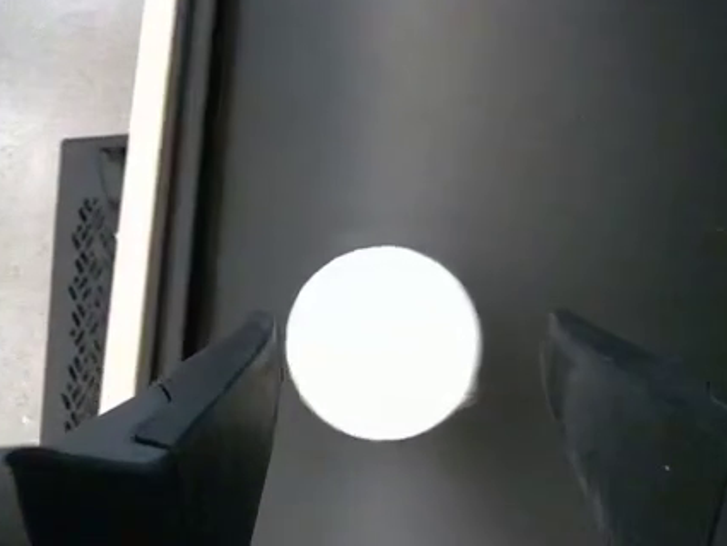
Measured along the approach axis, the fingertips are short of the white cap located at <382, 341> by 1.4 centimetres.
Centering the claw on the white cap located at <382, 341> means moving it 0.5 centimetres left and 0.9 centimetres down.
